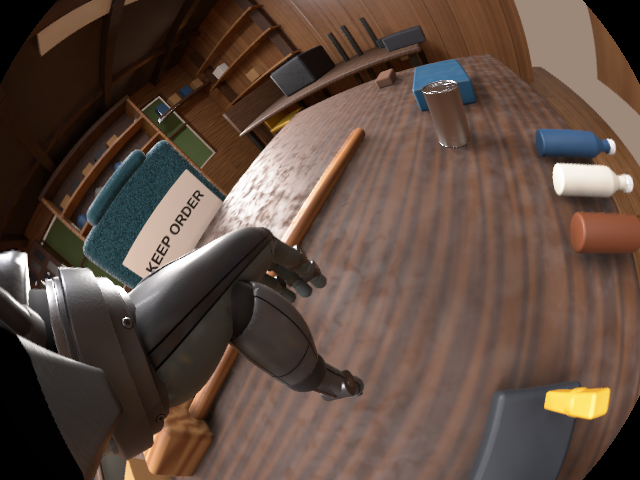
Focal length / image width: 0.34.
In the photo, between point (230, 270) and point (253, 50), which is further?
point (253, 50)

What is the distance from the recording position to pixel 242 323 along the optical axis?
78mm

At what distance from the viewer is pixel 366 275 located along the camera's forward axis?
12.79 inches

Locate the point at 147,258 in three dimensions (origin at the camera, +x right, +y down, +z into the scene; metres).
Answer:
(-0.736, 0.079, 0.706)

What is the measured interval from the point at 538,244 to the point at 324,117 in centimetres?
102.3

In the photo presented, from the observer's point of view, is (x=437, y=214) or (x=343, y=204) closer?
(x=437, y=214)

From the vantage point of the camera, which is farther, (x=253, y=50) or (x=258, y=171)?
(x=253, y=50)

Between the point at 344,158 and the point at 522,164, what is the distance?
41.6 centimetres

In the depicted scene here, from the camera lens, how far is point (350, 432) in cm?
19.0

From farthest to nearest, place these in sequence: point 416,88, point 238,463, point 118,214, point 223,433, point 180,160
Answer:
1. point 180,160
2. point 118,214
3. point 416,88
4. point 223,433
5. point 238,463

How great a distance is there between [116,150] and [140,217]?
266.8cm

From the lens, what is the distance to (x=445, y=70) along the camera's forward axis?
17.30 inches

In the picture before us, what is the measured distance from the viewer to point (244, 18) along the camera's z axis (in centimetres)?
168.1

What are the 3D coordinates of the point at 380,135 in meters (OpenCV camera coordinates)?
(0.174, -0.300, 0.550)

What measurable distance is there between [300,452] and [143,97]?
4.786 meters

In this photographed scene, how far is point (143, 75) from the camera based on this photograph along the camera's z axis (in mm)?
1939

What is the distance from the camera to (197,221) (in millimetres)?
892

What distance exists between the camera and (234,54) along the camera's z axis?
2417mm

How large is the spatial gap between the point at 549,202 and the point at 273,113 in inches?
88.69

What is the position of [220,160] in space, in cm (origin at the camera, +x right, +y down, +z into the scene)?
(-198.1, -158.2, 375.5)

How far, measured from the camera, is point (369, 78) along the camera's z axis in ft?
7.569

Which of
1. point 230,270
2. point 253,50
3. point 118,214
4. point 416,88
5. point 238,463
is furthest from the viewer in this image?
point 253,50

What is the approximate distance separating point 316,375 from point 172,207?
0.982 m
